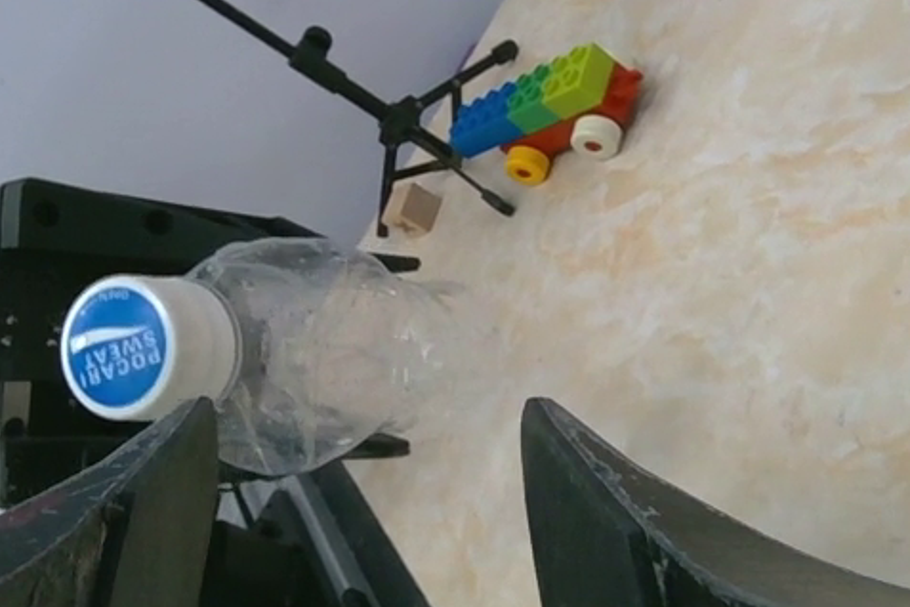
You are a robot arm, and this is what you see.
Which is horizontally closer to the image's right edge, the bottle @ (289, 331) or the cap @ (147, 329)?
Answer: the bottle
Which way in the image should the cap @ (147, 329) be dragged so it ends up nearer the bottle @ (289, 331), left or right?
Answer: right
